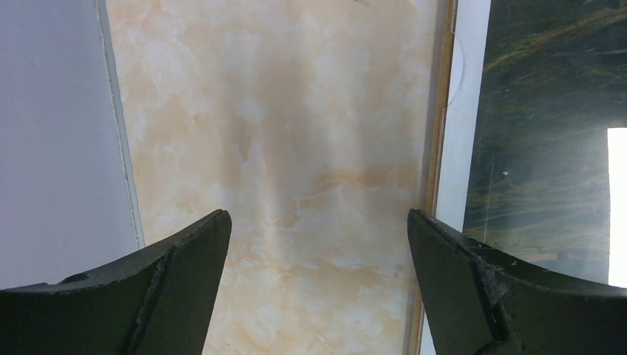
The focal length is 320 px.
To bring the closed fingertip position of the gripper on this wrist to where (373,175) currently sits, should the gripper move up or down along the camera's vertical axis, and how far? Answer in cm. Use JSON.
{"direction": "up", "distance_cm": 2.0}

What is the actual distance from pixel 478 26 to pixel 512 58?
0.019m

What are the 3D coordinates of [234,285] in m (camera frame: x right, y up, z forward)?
(-0.050, -0.065, 0.190)

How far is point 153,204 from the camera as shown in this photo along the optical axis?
0.657 feet

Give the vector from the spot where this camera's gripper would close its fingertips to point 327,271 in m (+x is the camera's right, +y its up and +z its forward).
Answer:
(0.004, -0.031, 0.020)

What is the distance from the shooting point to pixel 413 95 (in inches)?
5.64

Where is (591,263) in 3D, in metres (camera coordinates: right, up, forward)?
(0.113, -0.035, 0.130)

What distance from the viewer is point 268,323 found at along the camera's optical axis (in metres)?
0.187

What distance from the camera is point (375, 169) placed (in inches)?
6.04

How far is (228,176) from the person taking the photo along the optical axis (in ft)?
0.590

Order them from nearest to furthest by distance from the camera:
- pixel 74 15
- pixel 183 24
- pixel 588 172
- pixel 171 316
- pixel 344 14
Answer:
pixel 171 316
pixel 588 172
pixel 344 14
pixel 183 24
pixel 74 15

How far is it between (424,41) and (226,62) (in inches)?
3.95

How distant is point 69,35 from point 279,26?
0.495 ft

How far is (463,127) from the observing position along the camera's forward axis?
13.8cm

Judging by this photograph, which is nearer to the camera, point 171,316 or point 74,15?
point 171,316

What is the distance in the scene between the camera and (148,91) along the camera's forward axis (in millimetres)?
188

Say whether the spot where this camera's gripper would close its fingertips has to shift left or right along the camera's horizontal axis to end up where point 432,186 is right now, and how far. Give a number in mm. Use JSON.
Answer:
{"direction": "right", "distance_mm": 52}

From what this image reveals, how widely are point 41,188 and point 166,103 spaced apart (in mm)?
104

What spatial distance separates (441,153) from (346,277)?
0.258ft

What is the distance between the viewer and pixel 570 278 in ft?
0.247

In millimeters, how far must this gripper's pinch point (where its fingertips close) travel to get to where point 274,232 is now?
38

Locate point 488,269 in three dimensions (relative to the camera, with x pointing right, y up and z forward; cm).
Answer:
(4.3, -2.3, 8.1)

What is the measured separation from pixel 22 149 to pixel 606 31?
0.302 metres

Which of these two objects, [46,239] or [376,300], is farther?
[46,239]

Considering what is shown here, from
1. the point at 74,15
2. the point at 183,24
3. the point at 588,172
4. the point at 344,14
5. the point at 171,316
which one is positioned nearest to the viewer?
the point at 171,316

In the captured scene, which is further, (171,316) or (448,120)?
(448,120)

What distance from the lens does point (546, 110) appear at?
0.419ft
